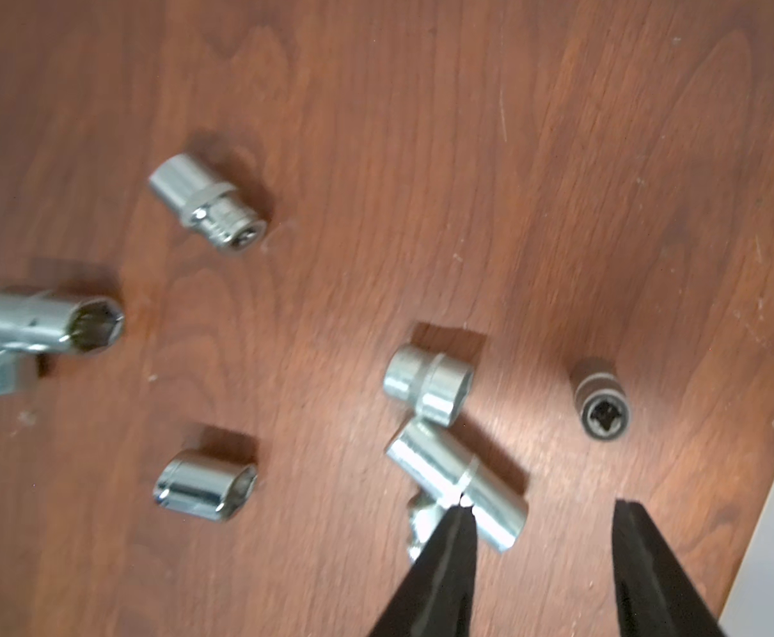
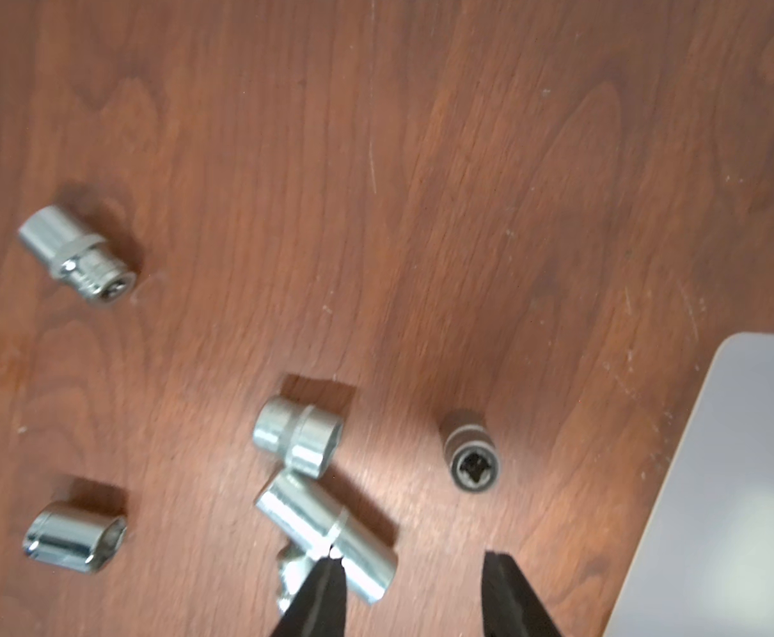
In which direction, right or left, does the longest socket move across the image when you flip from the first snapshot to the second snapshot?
Left

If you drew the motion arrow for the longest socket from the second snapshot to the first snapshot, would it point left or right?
Right

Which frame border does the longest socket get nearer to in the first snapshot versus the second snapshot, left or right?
Right

